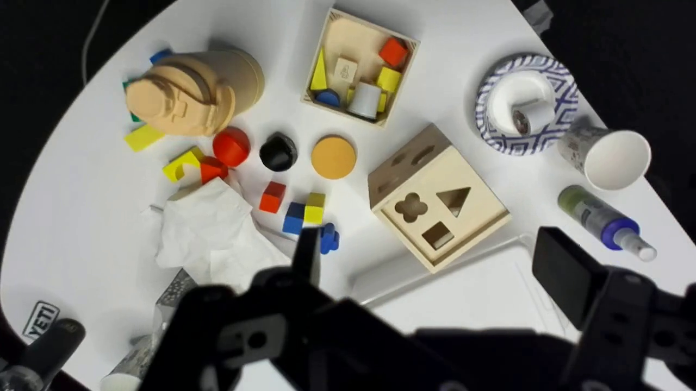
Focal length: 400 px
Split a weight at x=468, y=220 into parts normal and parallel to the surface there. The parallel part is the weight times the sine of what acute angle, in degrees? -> 1
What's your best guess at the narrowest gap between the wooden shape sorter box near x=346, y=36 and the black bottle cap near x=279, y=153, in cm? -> 7
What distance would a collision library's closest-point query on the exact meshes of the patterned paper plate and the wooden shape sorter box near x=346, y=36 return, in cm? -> 11
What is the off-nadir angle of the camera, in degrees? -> 21
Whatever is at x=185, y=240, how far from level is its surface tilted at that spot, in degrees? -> 15
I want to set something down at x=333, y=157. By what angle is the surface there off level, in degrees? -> 1
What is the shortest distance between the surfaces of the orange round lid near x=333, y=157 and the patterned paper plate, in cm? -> 19
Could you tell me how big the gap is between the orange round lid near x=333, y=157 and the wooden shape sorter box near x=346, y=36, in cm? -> 4
